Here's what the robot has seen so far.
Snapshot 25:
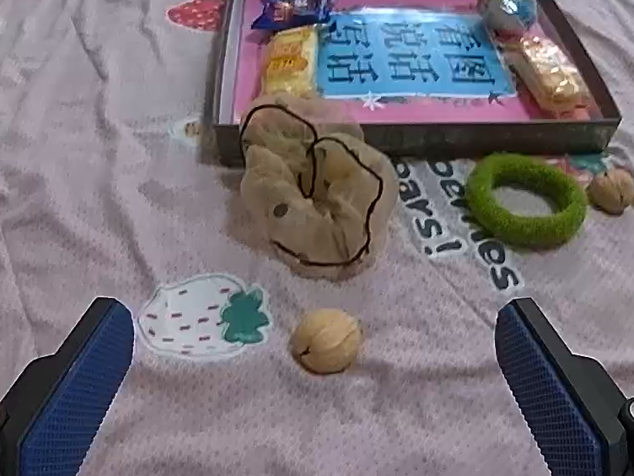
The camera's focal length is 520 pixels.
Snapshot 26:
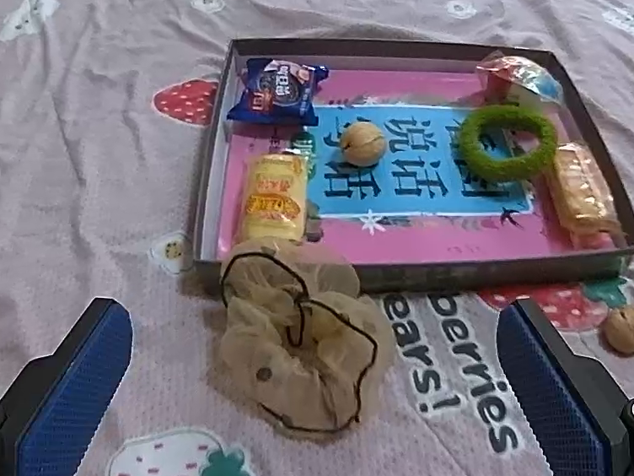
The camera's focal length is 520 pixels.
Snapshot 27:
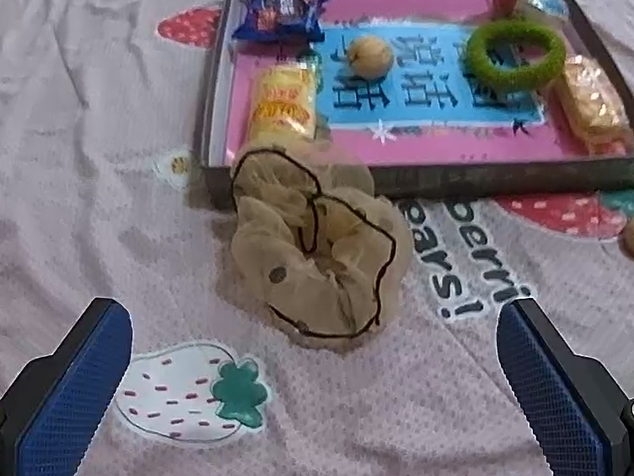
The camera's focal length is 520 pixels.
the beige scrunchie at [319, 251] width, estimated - 9 cm
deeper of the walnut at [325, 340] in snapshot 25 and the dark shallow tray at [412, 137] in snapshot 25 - the dark shallow tray
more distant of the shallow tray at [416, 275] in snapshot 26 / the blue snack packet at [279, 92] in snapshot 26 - the blue snack packet
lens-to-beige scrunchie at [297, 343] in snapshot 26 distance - 27 cm
